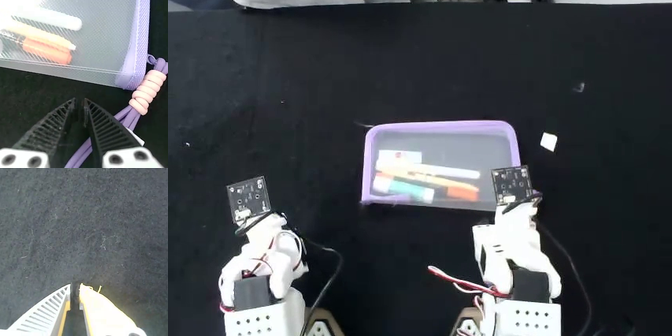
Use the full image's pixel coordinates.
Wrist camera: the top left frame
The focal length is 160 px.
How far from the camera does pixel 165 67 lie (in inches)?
6.05

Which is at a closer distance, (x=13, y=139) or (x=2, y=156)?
(x=2, y=156)

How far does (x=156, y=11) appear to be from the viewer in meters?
0.17

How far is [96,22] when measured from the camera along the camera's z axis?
16.5 centimetres

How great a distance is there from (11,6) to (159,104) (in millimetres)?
178

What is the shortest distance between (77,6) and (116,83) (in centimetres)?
9.0

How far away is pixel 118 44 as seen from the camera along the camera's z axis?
161 millimetres

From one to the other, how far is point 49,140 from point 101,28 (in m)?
0.12

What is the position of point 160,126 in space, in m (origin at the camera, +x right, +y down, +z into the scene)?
(0.073, 0.040, 0.151)

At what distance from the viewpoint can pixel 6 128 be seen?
0.15 meters

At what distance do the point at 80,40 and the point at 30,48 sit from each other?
49 millimetres

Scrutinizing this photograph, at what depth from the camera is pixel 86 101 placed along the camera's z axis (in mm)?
130

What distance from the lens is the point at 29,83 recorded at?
155 mm

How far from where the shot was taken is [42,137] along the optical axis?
94mm

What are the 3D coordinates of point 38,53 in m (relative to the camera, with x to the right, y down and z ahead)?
(-0.045, -0.030, 0.158)

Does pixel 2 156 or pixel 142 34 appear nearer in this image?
pixel 2 156
